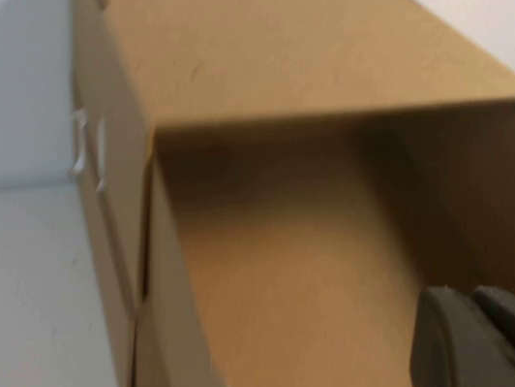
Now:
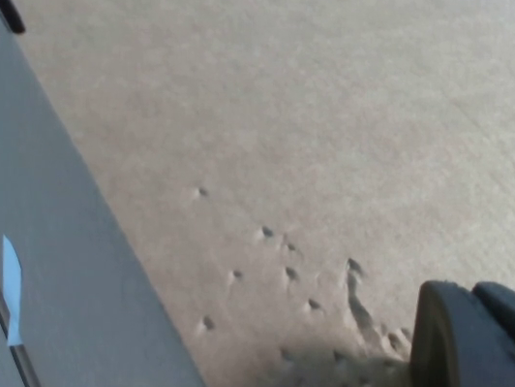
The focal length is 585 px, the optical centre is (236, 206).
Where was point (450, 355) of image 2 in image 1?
on the gripper
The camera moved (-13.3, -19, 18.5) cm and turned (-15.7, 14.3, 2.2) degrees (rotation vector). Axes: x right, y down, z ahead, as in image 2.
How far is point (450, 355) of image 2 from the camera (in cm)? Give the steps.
In image 1: it moves with the camera, so can't triangulate
Depth by eye ≈ 9.0 cm
